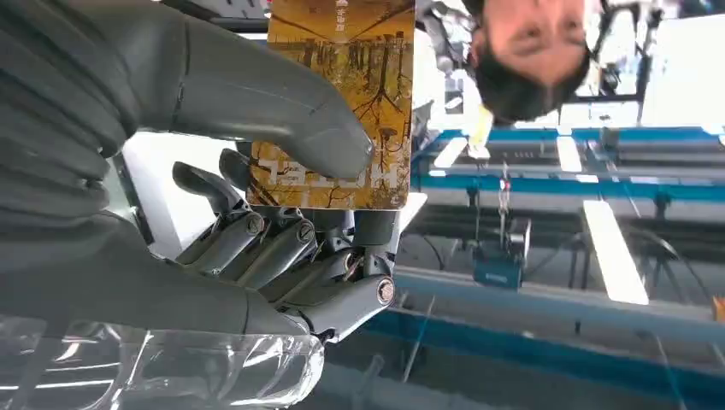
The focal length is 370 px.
Input: Say the depth of the spot at pixel [314, 186].
(a) 0.125 meters (b) 0.058 meters
Output: (a) 0.125 meters
